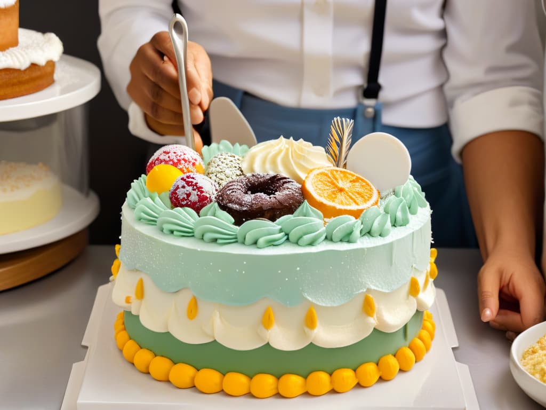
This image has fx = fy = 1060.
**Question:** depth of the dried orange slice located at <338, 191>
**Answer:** That's 811 mm.

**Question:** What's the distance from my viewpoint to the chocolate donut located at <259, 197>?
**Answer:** The chocolate donut located at <259, 197> sits about 791 mm away.

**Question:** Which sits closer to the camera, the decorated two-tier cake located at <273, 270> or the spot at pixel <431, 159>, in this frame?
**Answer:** Closer: the decorated two-tier cake located at <273, 270>

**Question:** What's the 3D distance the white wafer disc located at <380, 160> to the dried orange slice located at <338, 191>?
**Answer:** Looks like 56 mm.

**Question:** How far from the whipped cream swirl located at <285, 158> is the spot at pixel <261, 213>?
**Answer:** About 97 mm.

